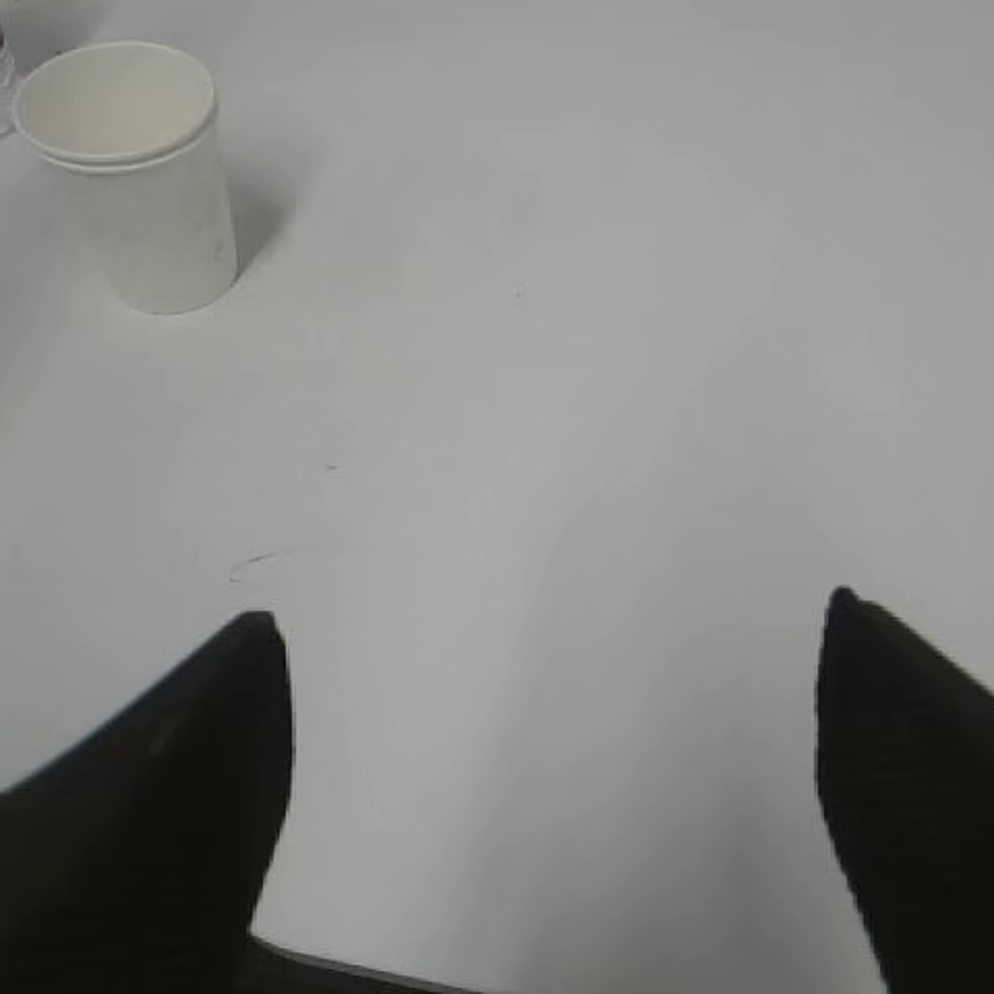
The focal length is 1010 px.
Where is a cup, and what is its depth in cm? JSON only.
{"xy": [117, 114], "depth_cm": 41.5}
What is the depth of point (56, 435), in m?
0.403
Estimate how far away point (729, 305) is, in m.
0.466
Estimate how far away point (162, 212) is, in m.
0.394
